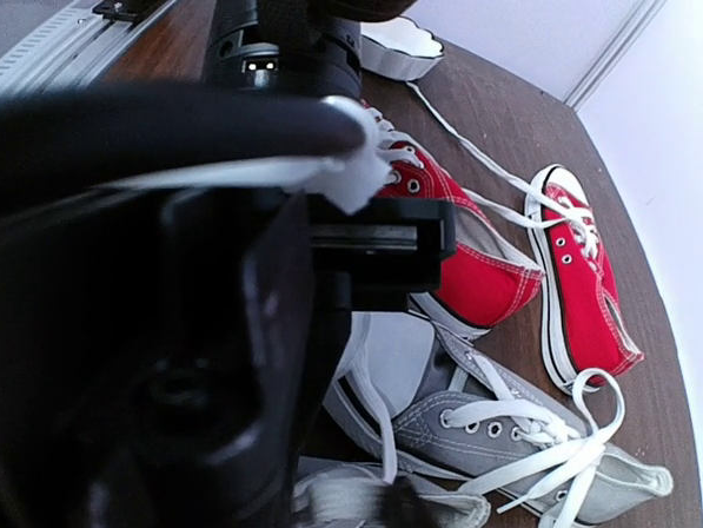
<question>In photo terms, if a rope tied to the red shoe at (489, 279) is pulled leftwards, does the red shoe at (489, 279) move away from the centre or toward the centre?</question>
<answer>toward the centre</answer>
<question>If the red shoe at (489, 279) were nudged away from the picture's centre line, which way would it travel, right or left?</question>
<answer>right</answer>
